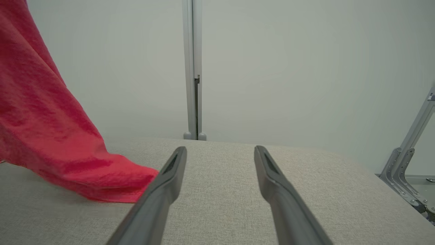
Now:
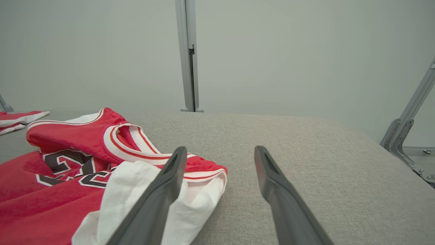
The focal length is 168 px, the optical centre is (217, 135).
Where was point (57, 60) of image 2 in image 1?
[68, 84]
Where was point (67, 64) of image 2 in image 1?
[77, 88]
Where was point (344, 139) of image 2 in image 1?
[345, 174]
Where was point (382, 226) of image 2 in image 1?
out of view
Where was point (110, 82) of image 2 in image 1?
[117, 106]
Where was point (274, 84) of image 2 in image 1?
[275, 112]
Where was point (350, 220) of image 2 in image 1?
out of view
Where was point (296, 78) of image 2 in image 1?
[296, 107]
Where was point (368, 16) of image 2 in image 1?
[364, 52]
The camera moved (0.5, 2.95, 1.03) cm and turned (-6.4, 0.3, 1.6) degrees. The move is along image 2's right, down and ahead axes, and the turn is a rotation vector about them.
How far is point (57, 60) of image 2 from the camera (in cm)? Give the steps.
Same point in image 1: (68, 84)
Lens distortion: too large to triangulate
Depth by eye ≈ 71.8 cm
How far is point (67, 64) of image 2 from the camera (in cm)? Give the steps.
Same point in image 1: (77, 88)
Lens distortion: too large to triangulate
Depth by eye ≈ 72.7 cm
